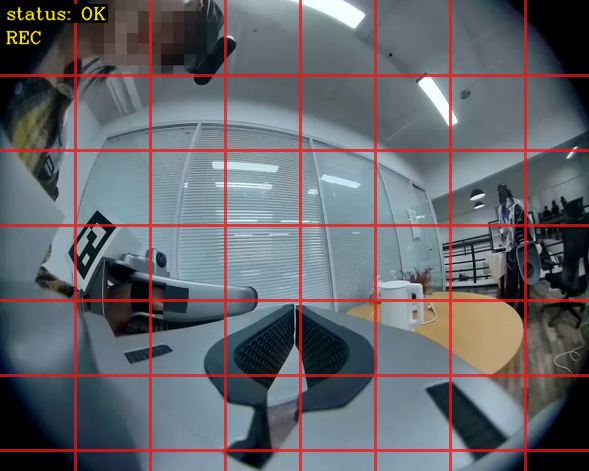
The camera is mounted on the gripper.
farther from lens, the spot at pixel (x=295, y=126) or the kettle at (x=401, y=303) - The spot at pixel (x=295, y=126).
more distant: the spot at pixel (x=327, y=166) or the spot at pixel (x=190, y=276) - The spot at pixel (x=327, y=166).
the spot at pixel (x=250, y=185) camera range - 965mm.
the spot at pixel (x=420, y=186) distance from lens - 2274mm.
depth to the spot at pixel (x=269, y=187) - 1016mm.
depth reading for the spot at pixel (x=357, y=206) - 1327mm.
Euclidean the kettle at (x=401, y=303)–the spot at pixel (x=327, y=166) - 1284mm.
